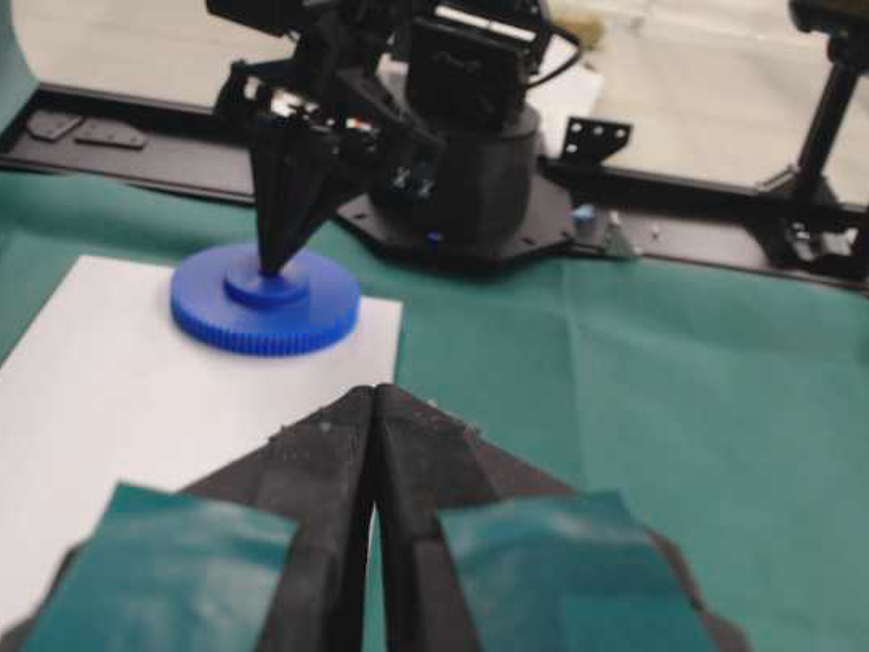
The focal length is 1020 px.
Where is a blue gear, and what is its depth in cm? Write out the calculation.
Location: (299, 311)
Edge pixels: (172, 290), (356, 311)
Span in pixels = √((356 − 172)² + (311 − 290)²) = 185 px
Physical span ≈ 11.3 cm
Depth = focal length × physical span / span in pixels = 1020 × 11.3 / 185 = 62.3 cm
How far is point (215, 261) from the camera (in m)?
0.66
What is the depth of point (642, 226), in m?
0.83
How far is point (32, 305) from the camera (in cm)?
62.9
